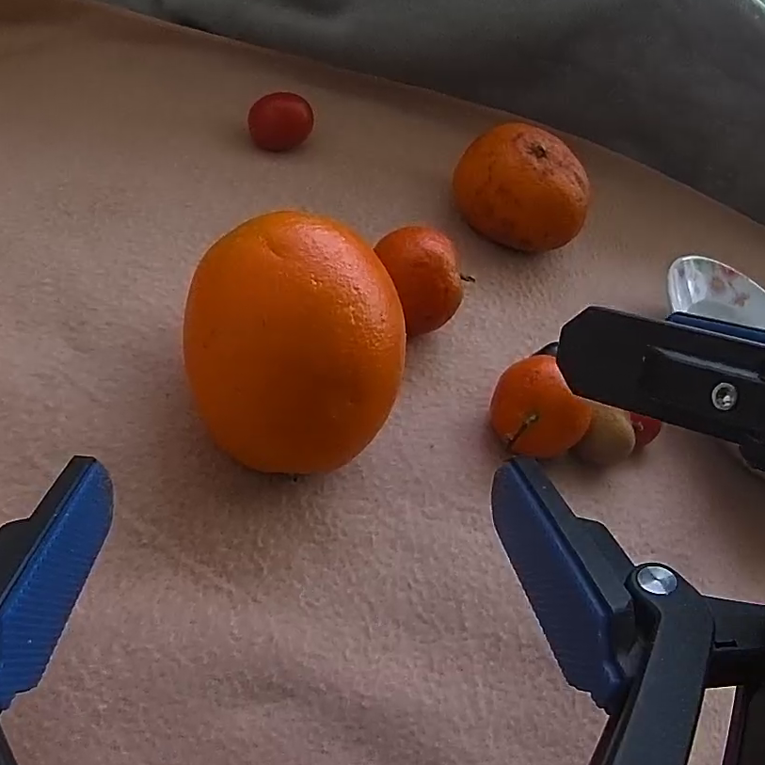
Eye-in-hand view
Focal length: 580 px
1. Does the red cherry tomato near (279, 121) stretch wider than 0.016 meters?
yes
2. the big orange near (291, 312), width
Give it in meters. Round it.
roughly 0.06 meters
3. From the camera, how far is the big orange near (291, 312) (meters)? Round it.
roughly 0.14 meters
